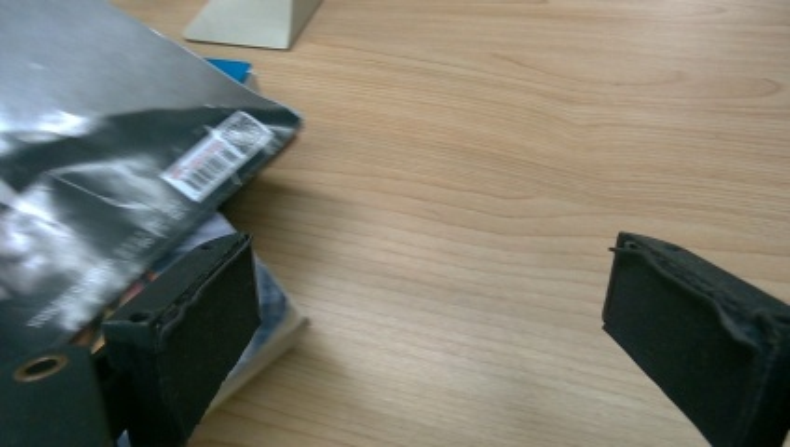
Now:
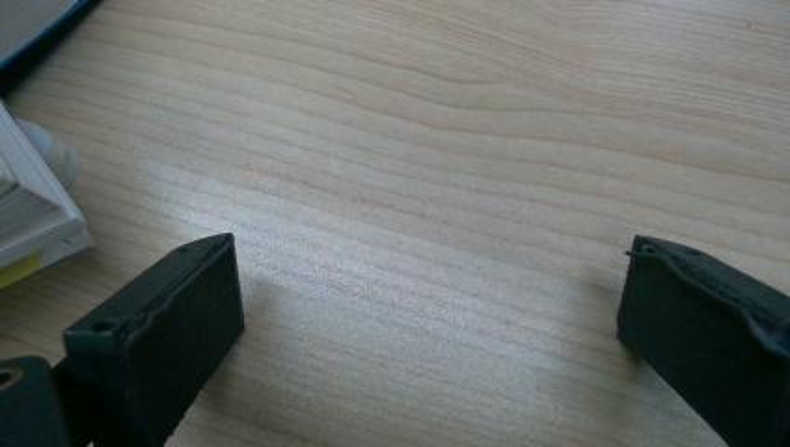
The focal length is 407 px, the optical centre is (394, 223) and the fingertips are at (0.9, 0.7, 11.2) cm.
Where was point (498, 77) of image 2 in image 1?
[538, 192]
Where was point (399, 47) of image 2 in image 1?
[464, 176]
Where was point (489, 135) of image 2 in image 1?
[538, 236]
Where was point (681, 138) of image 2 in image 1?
[677, 227]
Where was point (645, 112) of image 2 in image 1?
[648, 209]
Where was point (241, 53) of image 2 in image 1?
[355, 190]
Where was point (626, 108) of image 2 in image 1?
[634, 208]
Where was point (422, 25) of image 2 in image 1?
[478, 158]
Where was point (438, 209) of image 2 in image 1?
[512, 293]
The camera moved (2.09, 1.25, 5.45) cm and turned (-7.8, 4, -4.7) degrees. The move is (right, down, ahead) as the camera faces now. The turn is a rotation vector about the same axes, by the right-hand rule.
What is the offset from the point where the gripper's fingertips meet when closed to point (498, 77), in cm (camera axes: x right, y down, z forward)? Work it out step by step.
In image 1: (538, 192)
Lens distortion: small
Without the rotation = (538, 192) rotated by (7.8, -4, 4.7) degrees = (513, 148)
Disparity in y = 148 - 77 = 71 px
Pixels from centre = 148 - 223 = -75 px
Depth = (focal length * move down - pixels from centre * move ahead) / disparity = (407 * 1.25 - (-75) * 5.45) / 71 = (508.75 - (-408.75)) / 71 = 917.5 / 71 = 12.9 cm
Right of the camera = (x - centre x) * depth / focal length = (498 - 394) * 12.9 / 407 = 3.3 cm
Down from the camera = (y - centre y) * depth / focal length = (77 - 223) * 12.9 / 407 = -4.6 cm
Offset = (right, down, depth) - fingertips = (3.3, -4.6, 12.9) - (0.9, 0.7, 11.2) = (2.4, -5.3, 1.7) cm
Is that point where the fingertips would close? no
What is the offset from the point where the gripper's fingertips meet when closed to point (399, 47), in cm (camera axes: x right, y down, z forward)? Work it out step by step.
In image 1: (464, 176)
Lens distortion: small
Without the rotation = (464, 176) rotated by (7.8, -4, 4.7) degrees = (442, 124)
Disparity in y = 124 - 47 = 77 px
Pixels from centre = 124 - 223 = -99 px
Depth = (focal length * move down - pixels from centre * move ahead) / disparity = (407 * 1.25 - (-99) * 5.45) / 77 = (508.75 - (-539.55)) / 77 = 1048.3 / 77 = 13.6 cm
Right of the camera = (x - centre x) * depth / focal length = (399 - 394) * 13.6 / 407 = 0.2 cm
Down from the camera = (y - centre y) * depth / focal length = (47 - 223) * 13.6 / 407 = -5.9 cm
Offset = (right, down, depth) - fingertips = (0.2, -5.9, 13.6) - (0.9, 0.7, 11.2) = (-0.7, -6.6, 2.4) cm
Is that point where the fingertips would close? no
